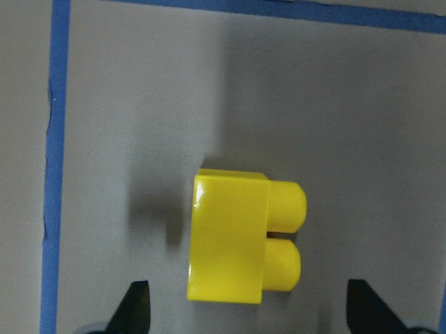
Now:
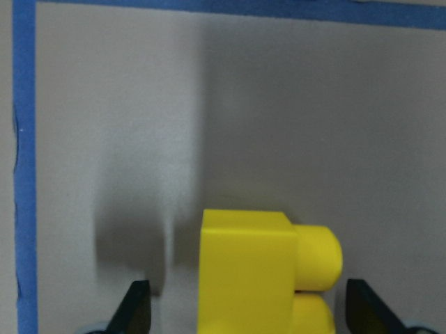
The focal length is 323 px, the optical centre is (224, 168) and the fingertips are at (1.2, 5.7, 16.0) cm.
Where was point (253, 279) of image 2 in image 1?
[233, 217]
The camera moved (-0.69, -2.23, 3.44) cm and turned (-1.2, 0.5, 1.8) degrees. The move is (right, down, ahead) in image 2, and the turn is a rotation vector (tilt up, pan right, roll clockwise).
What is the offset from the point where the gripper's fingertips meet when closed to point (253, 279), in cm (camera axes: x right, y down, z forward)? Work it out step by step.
In image 1: (233, 217)
Lens distortion: small
Corrected for the turn = (233, 217) rotated by (1.2, -0.5, -1.8) degrees = (232, 210)
Shift in y = 210 - 279 = -69 px
Pixels from centre = 210 - 168 = 42 px
Depth = (focal length * move down - pixels from centre * move ahead) / shift = (323 * (-2.23) - 42 * 3.44) / (-69) = (-720.29 - 144.48) / (-69) = -864.77 / (-69) = 12.5 cm
Right of the camera = (x - centre x) * depth / focal length = (253 - 224) * 12.5 / 323 = 1.1 cm
Down from the camera = (y - centre y) * depth / focal length = (279 - 168) * 12.5 / 323 = 4.3 cm
From the fingertips = (right, down, depth) - fingertips = (1.1, 4.3, 12.5) - (1.2, 5.7, 16.0) = (-0.1, -1.4, -3.5) cm
Between the fingers? no
